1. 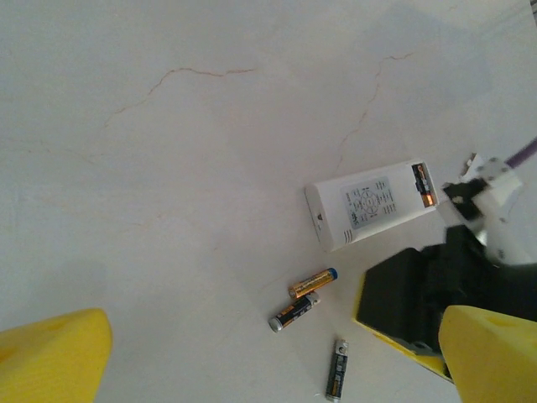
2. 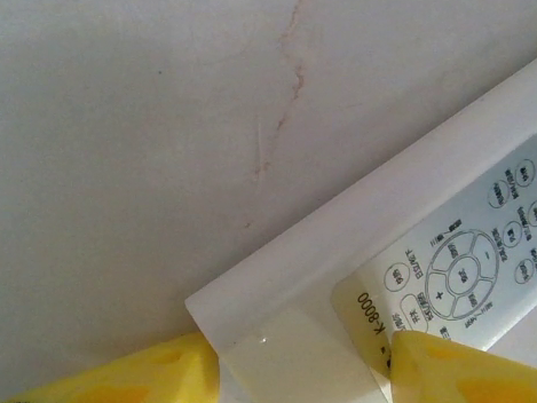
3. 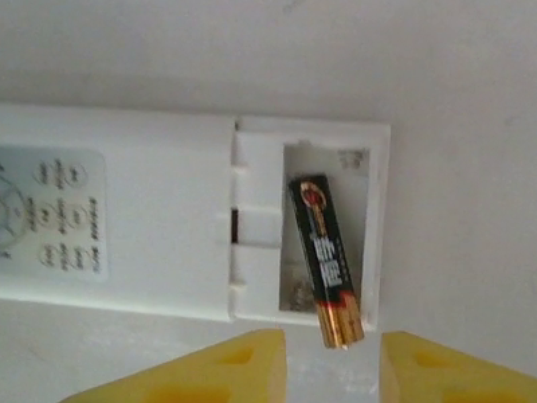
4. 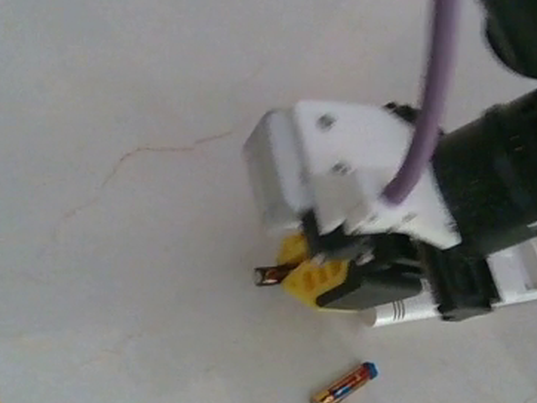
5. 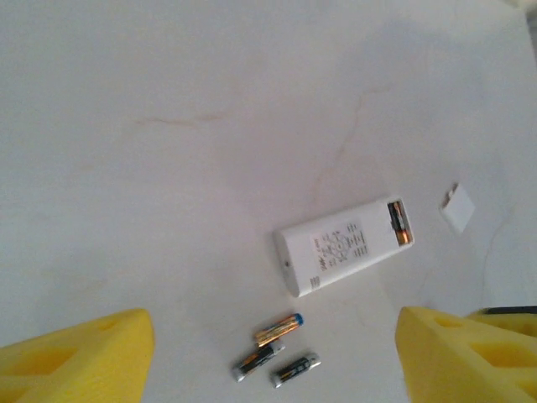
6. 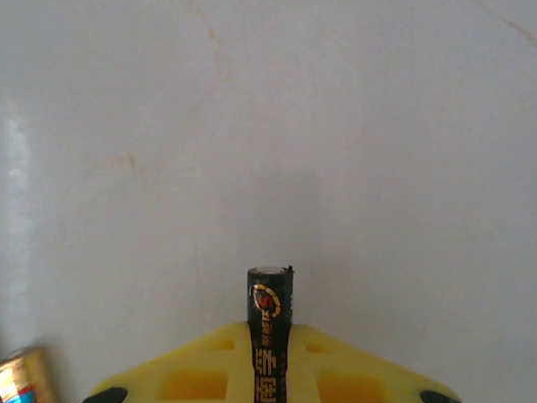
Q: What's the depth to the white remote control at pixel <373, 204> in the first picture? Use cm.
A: 28.1
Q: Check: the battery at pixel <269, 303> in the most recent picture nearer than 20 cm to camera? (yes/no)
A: Yes
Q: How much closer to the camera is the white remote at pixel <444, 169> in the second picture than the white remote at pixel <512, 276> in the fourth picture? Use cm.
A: 30.0
